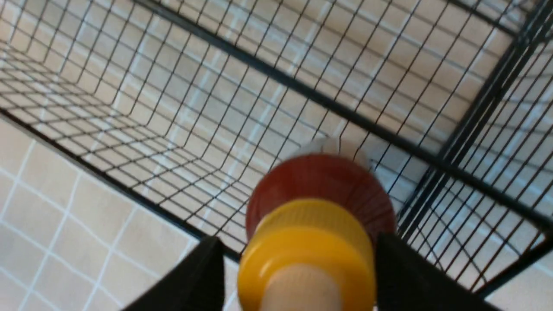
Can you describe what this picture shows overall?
The view looks down past two dark, blurry gripper fingers with a yellow-orange rounded object between them and a dark red object just beyond it. Around and behind these is a black wire structure with a fine mesh. A pale surface marked with a grid of lines shows at the lower left.
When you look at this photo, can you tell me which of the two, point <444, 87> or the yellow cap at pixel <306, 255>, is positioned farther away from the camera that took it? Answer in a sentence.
My answer is point <444, 87>.
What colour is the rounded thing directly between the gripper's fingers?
Yellow-orange
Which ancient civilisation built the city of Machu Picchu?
The Inca
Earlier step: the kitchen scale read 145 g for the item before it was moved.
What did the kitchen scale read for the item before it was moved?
The scale read 145 g.
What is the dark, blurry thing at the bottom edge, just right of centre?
It is one of the gripper's fingers.
